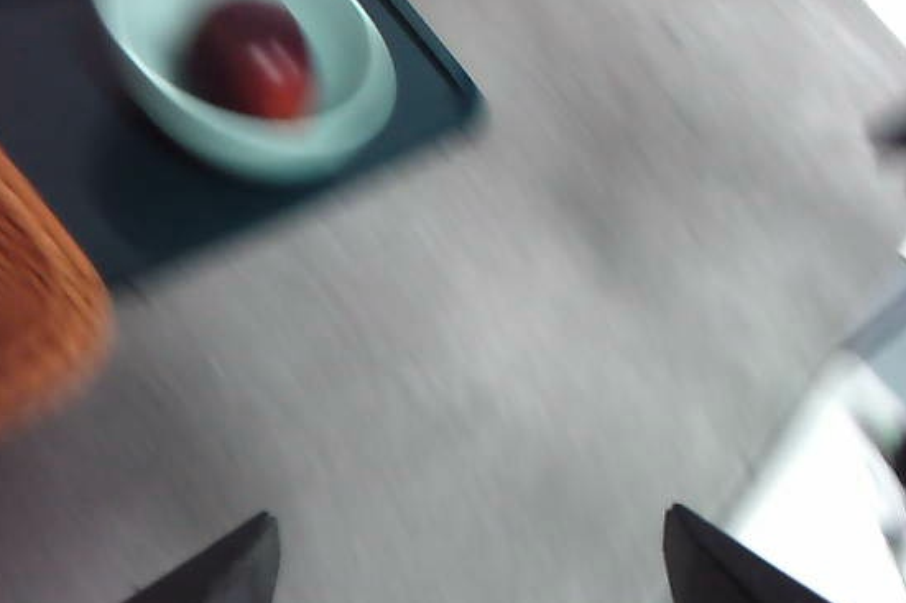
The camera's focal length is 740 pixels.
If the red apple slid sideways at a constant speed, which way, right or left, would get it out of the photo later?
right

Would a gripper starting at the right edge of the image have more or less risk of hitting the red apple than one at the left edge?
less

If the robot grabbed at the view's centre and missed the basket at (x=22, y=299), which way should the next attempt move, right or left?
left

